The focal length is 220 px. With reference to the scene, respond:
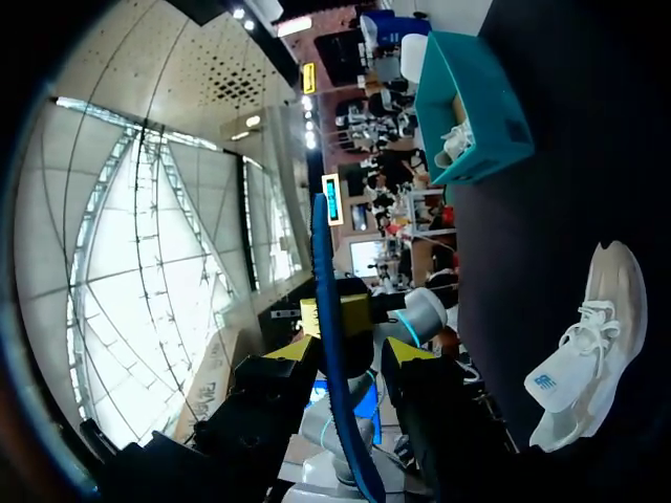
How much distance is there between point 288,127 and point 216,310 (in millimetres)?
5337

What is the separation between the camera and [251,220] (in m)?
5.52

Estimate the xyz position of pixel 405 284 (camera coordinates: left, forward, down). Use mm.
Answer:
(-750, 2940, 363)

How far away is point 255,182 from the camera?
5468mm

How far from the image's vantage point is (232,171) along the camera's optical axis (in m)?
5.09

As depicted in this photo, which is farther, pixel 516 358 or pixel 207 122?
pixel 207 122

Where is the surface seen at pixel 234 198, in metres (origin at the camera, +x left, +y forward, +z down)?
(3.078, 5.166, -1.578)

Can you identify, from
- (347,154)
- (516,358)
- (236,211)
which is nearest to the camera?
(516,358)

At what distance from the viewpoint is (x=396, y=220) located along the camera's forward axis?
8.990 ft

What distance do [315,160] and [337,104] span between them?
75.78 inches

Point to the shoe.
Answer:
(582, 356)

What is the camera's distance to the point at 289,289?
21.061 feet

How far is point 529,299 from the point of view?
35.3 cm

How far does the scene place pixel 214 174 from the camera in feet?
14.91

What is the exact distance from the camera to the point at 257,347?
4.95 m

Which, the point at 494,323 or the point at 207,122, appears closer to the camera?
the point at 494,323

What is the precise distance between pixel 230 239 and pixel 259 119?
339.4 cm

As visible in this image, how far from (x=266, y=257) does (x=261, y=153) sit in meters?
2.98

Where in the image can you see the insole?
[328,274]
